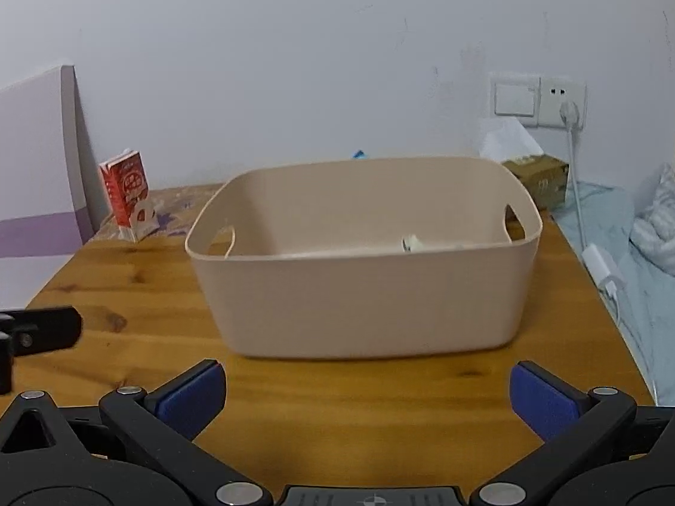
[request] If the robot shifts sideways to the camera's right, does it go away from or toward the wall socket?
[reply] Toward
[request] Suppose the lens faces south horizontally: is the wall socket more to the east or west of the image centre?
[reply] West
